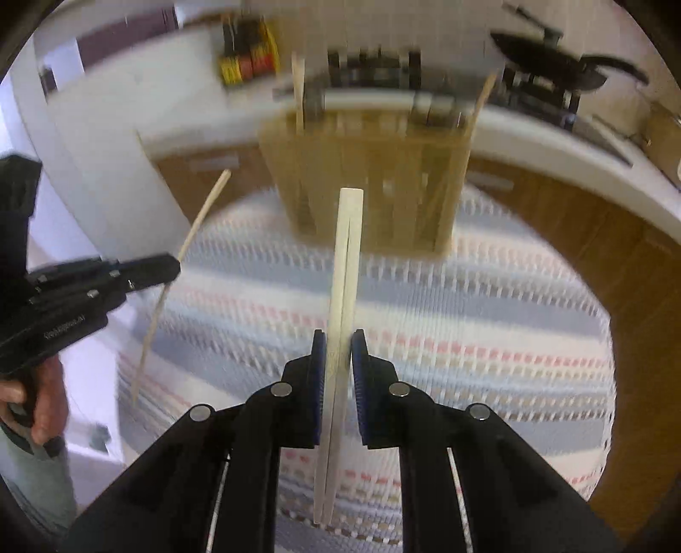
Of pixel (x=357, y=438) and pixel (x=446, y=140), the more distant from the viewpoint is pixel (x=357, y=438).
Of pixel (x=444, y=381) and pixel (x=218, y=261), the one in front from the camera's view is pixel (x=444, y=381).
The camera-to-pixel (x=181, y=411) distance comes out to 0.21 meters.
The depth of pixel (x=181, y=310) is 0.28 meters.
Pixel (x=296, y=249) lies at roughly 0.31 meters from the camera.
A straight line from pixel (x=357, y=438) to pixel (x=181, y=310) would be 0.25 meters long.
